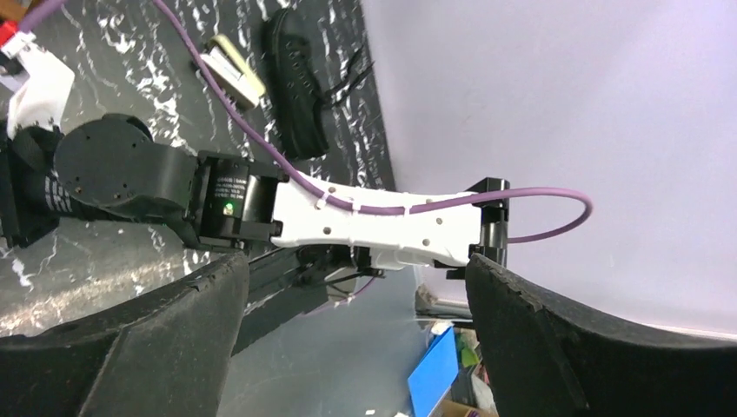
Let me know the depth of the spot at [308, 301]. No need to be exact. 68 cm
What is the distance between the spot at [40, 212] and the yellow stapler at [230, 74], measured point to point? No need to be exact. 32 cm
Can you tell how much farther the camera is from the yellow stapler at [230, 74] than from the spot at [132, 253]? No need to be exact. 8 cm
Check if the spot at [40, 212] is closer to camera than the spot at [574, 362]. nope
